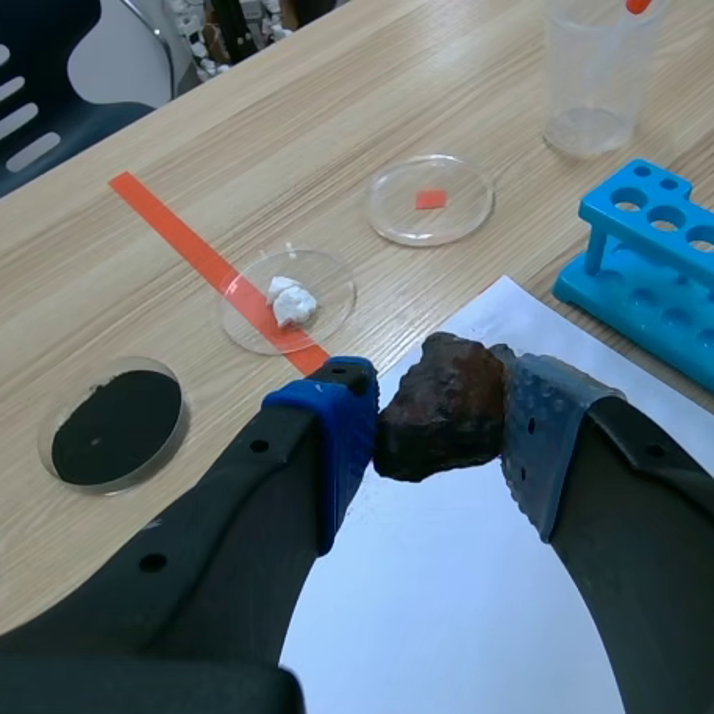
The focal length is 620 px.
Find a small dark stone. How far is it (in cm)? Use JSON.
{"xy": [442, 422], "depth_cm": 13.4}
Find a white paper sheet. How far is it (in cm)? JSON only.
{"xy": [442, 631], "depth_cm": 27.8}
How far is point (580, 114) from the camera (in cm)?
42.7
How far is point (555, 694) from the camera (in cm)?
25.8
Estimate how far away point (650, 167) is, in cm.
32.5
